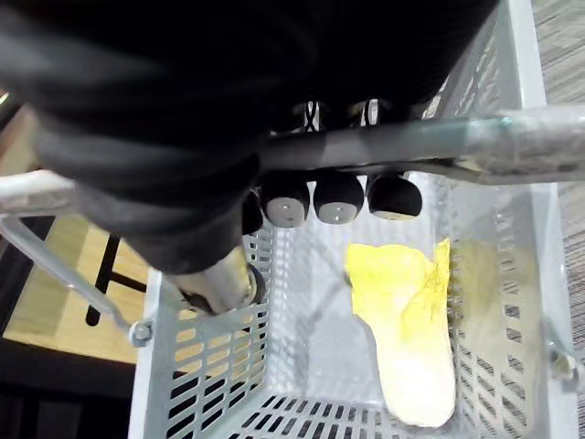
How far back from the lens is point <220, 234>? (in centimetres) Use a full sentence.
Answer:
The depth of point <220, 234> is 6.9 centimetres.
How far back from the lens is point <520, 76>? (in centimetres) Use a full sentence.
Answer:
The depth of point <520, 76> is 14.5 centimetres.
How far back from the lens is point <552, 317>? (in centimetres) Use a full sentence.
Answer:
The depth of point <552, 317> is 12.3 centimetres.
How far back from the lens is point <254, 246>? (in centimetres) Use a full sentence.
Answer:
The depth of point <254, 246> is 31.8 centimetres.
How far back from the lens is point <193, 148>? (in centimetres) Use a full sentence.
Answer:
The depth of point <193, 148> is 5.0 centimetres.
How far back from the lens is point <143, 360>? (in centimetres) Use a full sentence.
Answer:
The depth of point <143, 360> is 18.6 centimetres.
